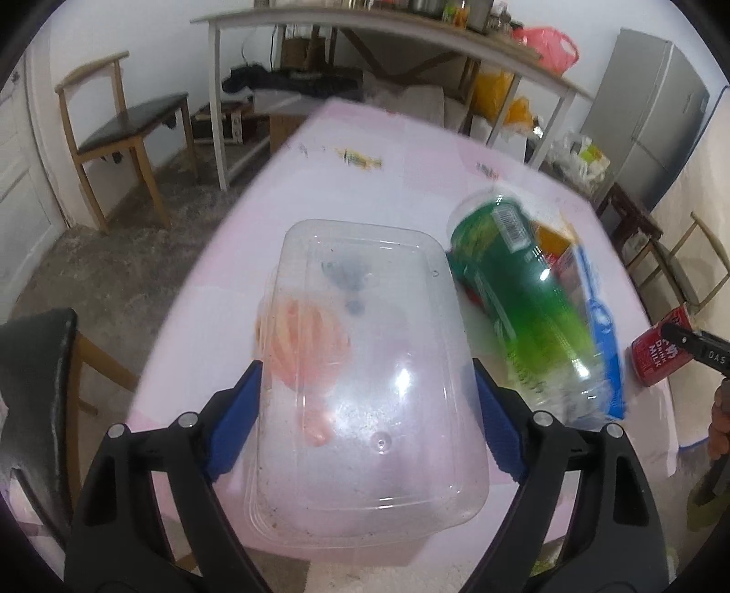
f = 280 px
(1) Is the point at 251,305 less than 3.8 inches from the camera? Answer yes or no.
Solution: no
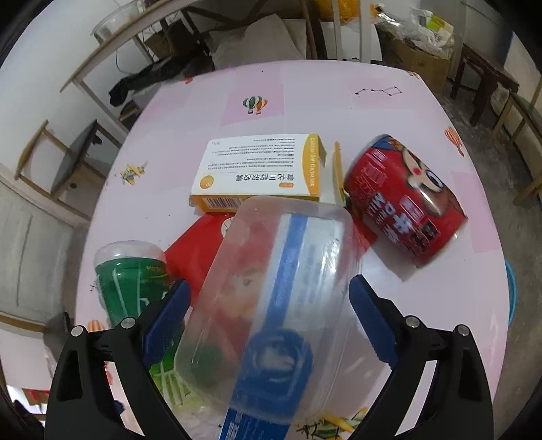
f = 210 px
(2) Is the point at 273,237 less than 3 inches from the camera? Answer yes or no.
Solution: no
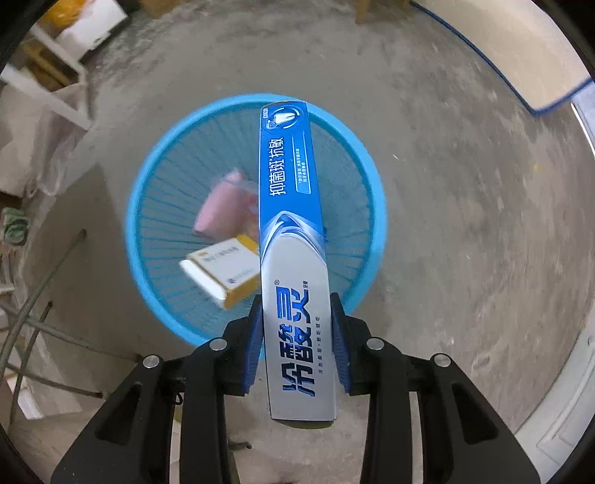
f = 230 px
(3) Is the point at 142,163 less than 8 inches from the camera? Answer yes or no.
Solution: no
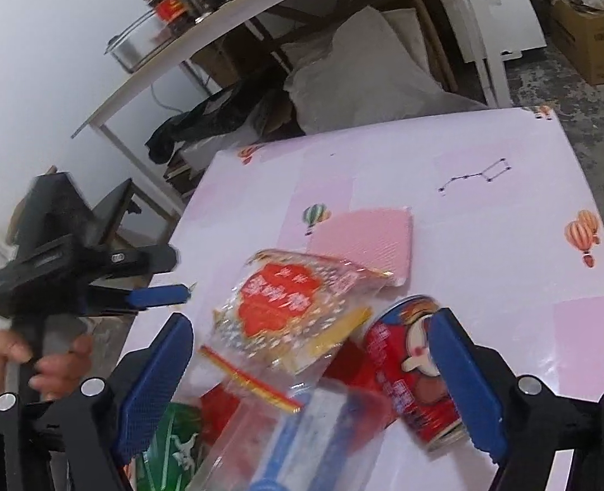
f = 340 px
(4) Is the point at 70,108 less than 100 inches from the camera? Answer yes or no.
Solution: yes
